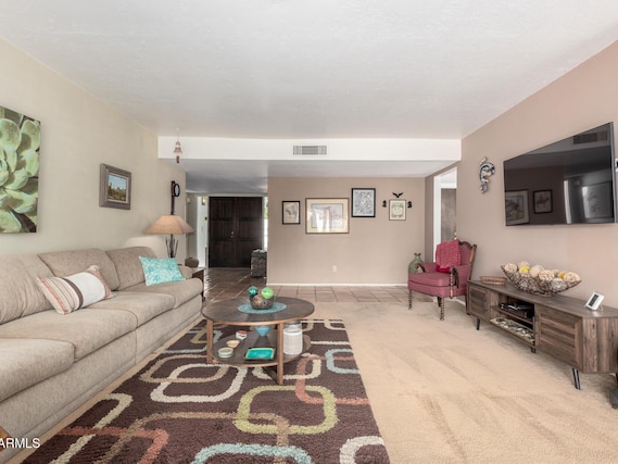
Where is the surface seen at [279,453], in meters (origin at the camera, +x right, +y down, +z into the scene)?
(-0.14, 1.03, 1.46)

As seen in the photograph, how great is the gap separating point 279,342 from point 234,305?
2.21 ft

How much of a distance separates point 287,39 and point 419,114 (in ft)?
6.65

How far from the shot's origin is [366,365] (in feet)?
8.11

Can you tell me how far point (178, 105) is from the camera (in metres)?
3.48

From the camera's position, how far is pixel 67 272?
8.49 feet

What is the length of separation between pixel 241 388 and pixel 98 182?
2.68m

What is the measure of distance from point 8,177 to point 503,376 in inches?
154

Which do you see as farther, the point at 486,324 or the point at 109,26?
the point at 486,324

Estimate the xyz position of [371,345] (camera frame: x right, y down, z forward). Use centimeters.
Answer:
(59, 105, 293)

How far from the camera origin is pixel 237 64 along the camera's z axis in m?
2.60

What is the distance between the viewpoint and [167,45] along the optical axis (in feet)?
7.66

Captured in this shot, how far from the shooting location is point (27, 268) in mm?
2281

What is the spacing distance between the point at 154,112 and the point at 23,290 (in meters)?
2.36

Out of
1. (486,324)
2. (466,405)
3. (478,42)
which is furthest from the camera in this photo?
(486,324)

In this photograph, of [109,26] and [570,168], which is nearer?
[109,26]

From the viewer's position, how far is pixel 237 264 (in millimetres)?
9137

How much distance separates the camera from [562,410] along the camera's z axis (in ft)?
6.13

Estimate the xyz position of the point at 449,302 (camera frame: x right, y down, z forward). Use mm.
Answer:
(2129, 1071, 4774)

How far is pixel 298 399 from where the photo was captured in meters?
1.95

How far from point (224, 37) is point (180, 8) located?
0.35 m

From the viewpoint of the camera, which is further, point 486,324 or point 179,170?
point 179,170

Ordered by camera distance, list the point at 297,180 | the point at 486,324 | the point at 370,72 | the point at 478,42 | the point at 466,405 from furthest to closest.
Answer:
the point at 297,180 > the point at 486,324 > the point at 370,72 > the point at 478,42 > the point at 466,405
